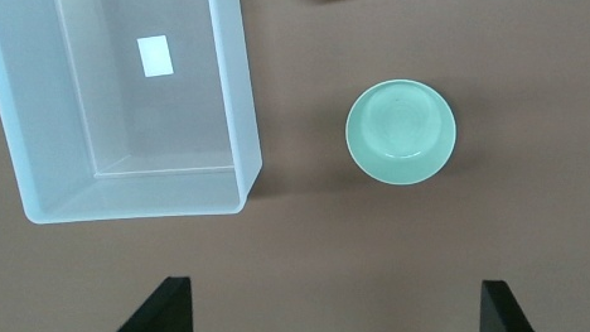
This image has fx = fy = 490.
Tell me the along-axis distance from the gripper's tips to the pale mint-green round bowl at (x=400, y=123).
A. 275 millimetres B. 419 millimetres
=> B.
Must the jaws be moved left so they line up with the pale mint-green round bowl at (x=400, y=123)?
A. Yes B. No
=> B.
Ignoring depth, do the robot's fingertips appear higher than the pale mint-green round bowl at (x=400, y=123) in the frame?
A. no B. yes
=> A.
